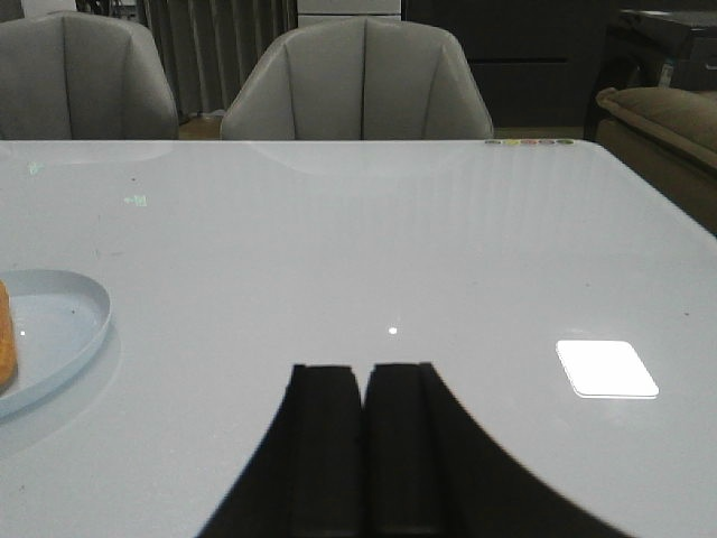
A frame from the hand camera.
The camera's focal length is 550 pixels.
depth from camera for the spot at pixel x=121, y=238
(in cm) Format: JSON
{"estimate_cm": 57.9}

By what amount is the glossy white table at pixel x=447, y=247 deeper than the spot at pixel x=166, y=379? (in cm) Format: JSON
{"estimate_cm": 18.0}

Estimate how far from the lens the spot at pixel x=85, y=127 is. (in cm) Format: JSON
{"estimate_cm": 115.3}

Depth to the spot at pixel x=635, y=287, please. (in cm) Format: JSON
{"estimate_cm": 49.2}

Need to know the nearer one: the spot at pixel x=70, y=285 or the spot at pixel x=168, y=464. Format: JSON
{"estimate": "spot at pixel x=168, y=464"}

